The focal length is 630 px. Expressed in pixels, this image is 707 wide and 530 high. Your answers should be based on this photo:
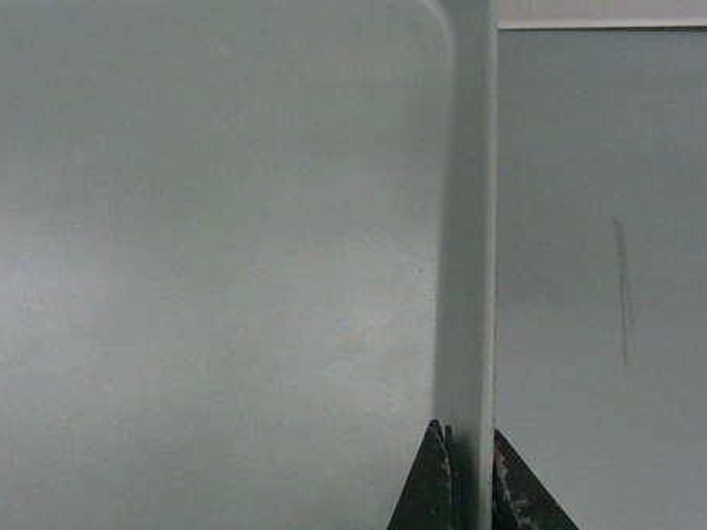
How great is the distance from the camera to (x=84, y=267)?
12.4 centimetres

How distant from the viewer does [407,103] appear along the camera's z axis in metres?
0.133

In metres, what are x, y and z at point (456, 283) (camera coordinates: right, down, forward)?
(0.018, 0.003, 0.108)

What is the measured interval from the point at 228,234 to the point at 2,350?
46mm

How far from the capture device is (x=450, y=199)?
123 millimetres

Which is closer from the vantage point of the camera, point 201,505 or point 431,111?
point 201,505

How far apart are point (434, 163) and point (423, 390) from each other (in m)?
0.047

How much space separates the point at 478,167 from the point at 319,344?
0.138 feet

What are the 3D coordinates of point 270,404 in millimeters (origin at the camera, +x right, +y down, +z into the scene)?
(-14, 24, 109)

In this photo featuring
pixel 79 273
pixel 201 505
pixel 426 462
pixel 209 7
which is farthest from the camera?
pixel 209 7

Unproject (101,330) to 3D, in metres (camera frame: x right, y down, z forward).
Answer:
(-0.046, 0.012, 0.118)

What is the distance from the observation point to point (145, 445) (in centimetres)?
10.8

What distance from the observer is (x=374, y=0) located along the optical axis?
0.146 m

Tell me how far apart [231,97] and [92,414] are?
0.071 m

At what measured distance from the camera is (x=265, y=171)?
130 mm

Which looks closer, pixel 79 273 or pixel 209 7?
pixel 79 273

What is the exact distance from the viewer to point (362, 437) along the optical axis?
0.104 m

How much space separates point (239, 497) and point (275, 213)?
53 millimetres

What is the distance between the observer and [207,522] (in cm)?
10.2

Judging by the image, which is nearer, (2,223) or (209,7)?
(2,223)

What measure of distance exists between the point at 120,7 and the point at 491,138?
0.323 feet

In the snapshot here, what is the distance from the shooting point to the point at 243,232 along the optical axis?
12.4 cm

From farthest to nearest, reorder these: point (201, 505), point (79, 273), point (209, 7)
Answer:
point (209, 7) > point (79, 273) > point (201, 505)
